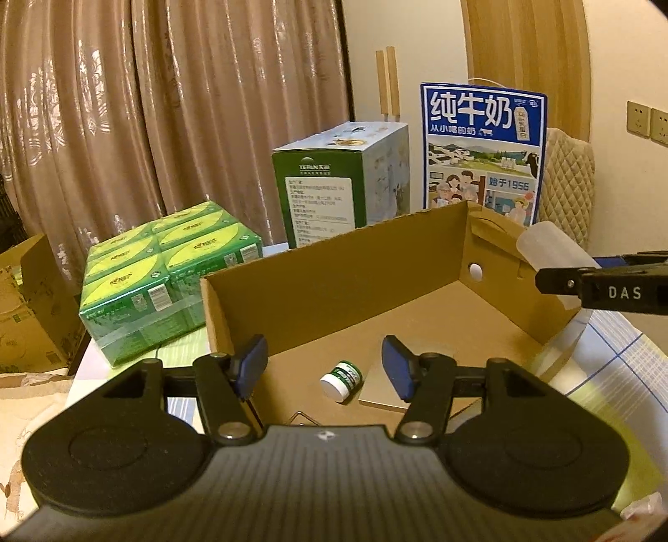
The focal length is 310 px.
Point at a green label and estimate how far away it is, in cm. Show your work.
Position in the image: (341, 378)
Opposite edges: (334, 367), (354, 388)
Apparent size = √((354 - 334)² + (388 - 367)²) = 29 px
Physical size ≈ 2.8 cm
Depth = focal length · physical size / apparent size = 310 · 2.8 / 29 = 29.9 cm
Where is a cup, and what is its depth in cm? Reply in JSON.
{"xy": [551, 246], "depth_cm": 19.6}
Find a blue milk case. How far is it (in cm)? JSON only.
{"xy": [484, 150], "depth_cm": 46.7}
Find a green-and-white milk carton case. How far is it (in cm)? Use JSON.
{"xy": [342, 184], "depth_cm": 36.9}
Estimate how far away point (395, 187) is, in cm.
49.2
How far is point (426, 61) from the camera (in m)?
0.618
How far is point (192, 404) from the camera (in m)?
0.298
